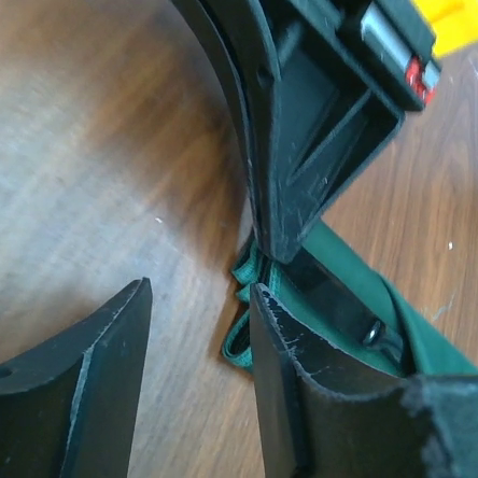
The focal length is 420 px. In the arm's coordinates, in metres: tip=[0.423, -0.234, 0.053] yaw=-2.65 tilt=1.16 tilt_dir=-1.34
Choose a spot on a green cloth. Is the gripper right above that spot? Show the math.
Green cloth: at (436, 356)
Spot straight below the gripper: (153, 298)
Error right in the picture ≈ 0.186 m
Error up in the picture ≈ -0.029 m
Picture right, in the arm's axes = (cos(yaw), sin(yaw)) = (cos(-2.65), sin(-2.65)) = (-0.882, -0.472)
Picture up, in the arm's axes = (-sin(yaw), cos(yaw)) = (0.472, -0.882)
Move = error right × picture right + error up × picture up = 0.186 × (-0.882, -0.472) + (-0.029) × (0.472, -0.882) = (-0.178, -0.062) m
Target = tip + move = (0.423, -0.234) + (-0.178, -0.062) = (0.245, -0.296) m
Distance to move = √((-0.178)² + (-0.062)²) = 0.188 m
Lined up (within 0.02 m)? 0.188 ≥ 0.02, so no
